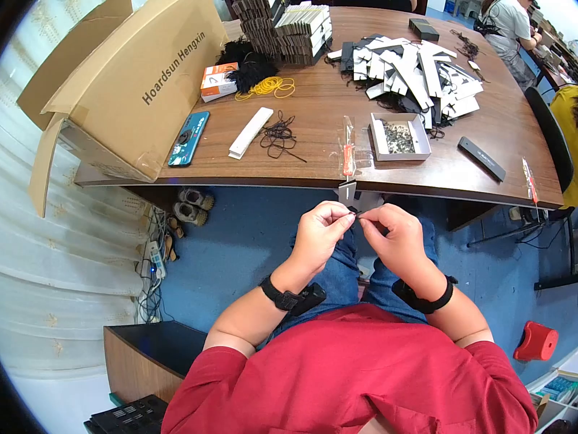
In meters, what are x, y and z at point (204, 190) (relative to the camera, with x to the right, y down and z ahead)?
(-0.506, -0.153, 1.260)

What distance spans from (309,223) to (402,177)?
0.667 ft

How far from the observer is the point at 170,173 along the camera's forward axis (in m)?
0.478

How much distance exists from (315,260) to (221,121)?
40.2cm

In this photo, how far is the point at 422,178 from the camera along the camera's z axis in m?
0.362

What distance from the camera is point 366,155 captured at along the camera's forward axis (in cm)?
38.9

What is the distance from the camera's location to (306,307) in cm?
36.8

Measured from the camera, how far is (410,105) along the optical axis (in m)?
0.374

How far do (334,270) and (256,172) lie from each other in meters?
0.286

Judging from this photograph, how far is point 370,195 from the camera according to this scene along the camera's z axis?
3.090 feet

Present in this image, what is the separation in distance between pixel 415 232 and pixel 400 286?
0.420 ft

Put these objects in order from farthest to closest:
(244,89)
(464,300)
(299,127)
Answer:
(244,89) → (299,127) → (464,300)

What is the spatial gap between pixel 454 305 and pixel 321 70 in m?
0.600

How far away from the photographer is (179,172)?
1.544 ft

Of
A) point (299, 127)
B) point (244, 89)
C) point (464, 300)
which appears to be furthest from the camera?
point (244, 89)

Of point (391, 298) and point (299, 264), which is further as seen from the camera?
point (391, 298)

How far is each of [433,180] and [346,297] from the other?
1.074 feet

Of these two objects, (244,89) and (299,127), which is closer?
(299,127)

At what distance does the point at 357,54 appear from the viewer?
0.444 metres

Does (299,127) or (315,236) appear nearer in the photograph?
(315,236)

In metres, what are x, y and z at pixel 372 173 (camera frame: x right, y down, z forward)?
(0.151, -0.079, 0.380)

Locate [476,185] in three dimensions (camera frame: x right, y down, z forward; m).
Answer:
(0.384, -0.062, 0.336)

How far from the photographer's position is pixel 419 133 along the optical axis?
1.188 feet
